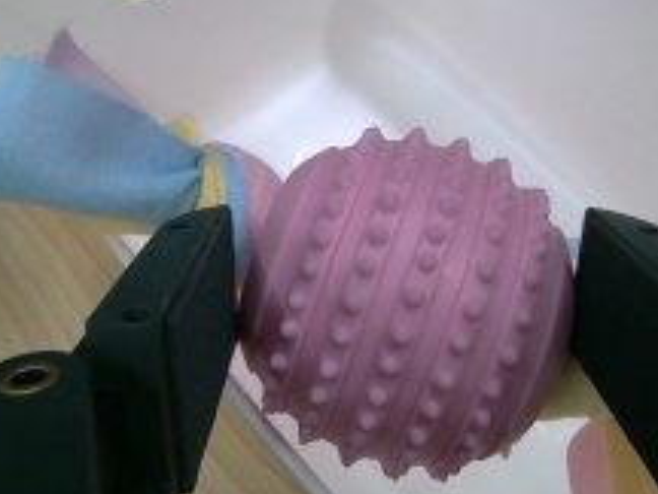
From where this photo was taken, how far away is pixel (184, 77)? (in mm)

259 mm.

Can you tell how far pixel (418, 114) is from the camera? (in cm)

29.9 cm.

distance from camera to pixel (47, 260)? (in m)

0.276 m.

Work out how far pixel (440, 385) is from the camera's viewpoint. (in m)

0.089 m.

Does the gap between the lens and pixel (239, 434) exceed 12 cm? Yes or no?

Yes.

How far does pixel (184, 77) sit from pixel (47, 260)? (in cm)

9.5 cm.

